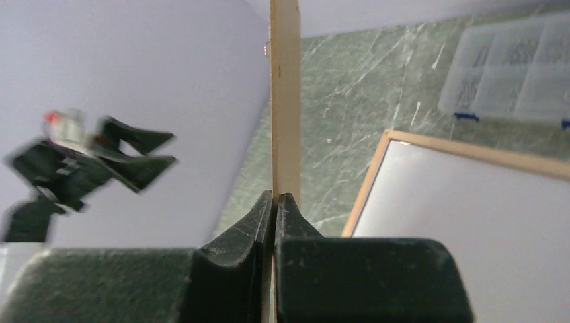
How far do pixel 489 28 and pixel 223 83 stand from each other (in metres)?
0.640

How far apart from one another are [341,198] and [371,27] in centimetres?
39.0

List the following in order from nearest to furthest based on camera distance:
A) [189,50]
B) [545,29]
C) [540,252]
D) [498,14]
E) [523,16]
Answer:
[540,252]
[545,29]
[523,16]
[498,14]
[189,50]

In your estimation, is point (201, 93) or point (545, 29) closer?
point (545, 29)

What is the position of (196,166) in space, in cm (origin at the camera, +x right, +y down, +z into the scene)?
(-27.6, 1.9, 85.8)

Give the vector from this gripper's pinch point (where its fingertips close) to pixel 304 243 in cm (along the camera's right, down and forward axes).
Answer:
(0.7, -0.9, -11.5)

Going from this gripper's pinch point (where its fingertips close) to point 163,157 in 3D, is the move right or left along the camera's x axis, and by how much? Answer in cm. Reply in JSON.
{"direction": "left", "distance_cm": 21.1}

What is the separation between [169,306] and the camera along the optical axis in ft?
0.096

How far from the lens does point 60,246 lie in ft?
2.341

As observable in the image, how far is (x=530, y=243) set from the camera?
0.345 metres

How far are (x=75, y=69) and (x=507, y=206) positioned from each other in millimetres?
847

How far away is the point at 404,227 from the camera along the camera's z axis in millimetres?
466

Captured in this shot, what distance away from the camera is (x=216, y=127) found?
0.860 m

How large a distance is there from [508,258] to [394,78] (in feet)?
1.173

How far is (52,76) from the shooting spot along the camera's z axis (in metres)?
0.625

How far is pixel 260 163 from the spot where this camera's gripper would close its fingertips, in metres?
0.694

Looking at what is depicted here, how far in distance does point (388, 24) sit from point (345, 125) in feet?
0.761

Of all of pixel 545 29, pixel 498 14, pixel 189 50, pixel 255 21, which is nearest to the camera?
pixel 545 29

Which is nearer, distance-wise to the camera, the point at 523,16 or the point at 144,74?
the point at 523,16

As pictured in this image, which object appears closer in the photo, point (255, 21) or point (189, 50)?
point (189, 50)

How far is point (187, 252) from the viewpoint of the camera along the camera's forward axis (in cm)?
3.3

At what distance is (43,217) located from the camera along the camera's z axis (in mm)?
455

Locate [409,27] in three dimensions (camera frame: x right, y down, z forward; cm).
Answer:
(23.6, -26.1, 57.3)

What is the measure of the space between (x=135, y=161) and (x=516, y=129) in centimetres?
56.6

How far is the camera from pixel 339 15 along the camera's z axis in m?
0.666

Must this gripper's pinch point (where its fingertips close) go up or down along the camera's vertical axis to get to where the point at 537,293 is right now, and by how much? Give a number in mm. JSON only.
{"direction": "down", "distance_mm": 133}

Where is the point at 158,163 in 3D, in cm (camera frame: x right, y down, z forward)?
(-22.2, 0.5, 49.2)
